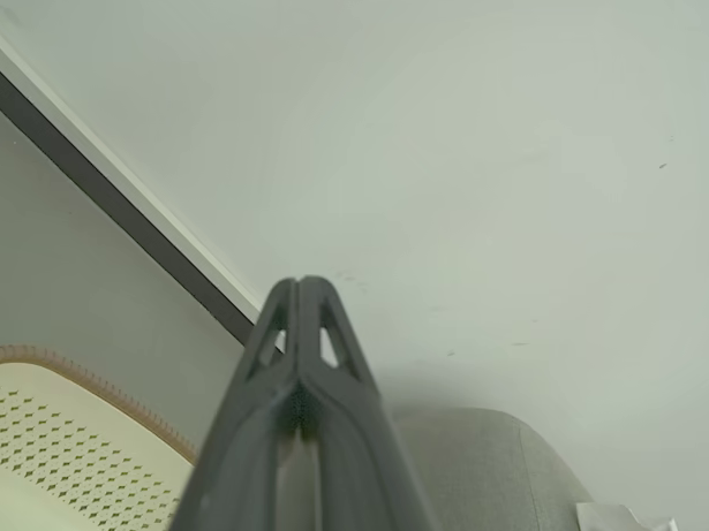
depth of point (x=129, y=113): 591 mm
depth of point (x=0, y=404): 388 mm
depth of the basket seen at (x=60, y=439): 430 mm
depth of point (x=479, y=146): 614 mm
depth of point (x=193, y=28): 528 mm
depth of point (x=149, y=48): 541 mm
